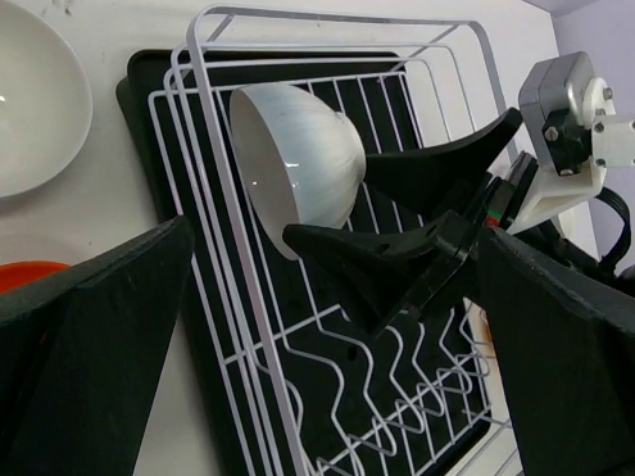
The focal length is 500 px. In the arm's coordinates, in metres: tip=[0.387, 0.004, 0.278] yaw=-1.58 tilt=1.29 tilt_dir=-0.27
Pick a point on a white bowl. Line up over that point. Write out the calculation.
White bowl: pixel (17, 89)
Spot straight below the gripper: (87, 288)
Offset right in the picture ≈ -0.066 m
Offset up in the picture ≈ 0.119 m
Picture right, in the arm's axes = (cos(yaw), sin(yaw)) = (cos(-1.58), sin(-1.58)) = (-0.009, -1.000)
Picture up, in the arm's axes = (-sin(yaw), cos(yaw)) = (1.000, -0.009)
Move = offset right × picture right + offset up × picture up = -0.066 × (-0.009, -1.000) + 0.119 × (1.000, -0.009) = (0.120, 0.065) m
New position = tip + move = (0.387, 0.004) + (0.120, 0.065) = (0.507, 0.069) m
Length of the move = √(0.120² + 0.065²) = 0.136 m
Lined up before moving (within 0.02 m)? 0.136 ≥ 0.02, so no
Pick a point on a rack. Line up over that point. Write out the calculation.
Rack: pixel (404, 397)
Spot straight below the gripper: (87, 288)
Offset right in the picture ≈ 0.263 m
Offset up in the picture ≈ -0.080 m
Picture right, in the arm's axes = (cos(yaw), sin(yaw)) = (cos(-1.58), sin(-1.58)) = (-0.009, -1.000)
Picture up, in the arm's axes = (-sin(yaw), cos(yaw)) = (1.000, -0.009)
Move = offset right × picture right + offset up × picture up = 0.263 × (-0.009, -1.000) + (-0.080) × (1.000, -0.009) = (-0.082, -0.262) m
New position = tip + move = (0.387, 0.004) + (-0.082, -0.262) = (0.305, -0.258) m
Length of the move = √((-0.082)² + (-0.262)²) = 0.275 m
Lined up before moving (within 0.02 m)? 0.275 ≥ 0.02, so no
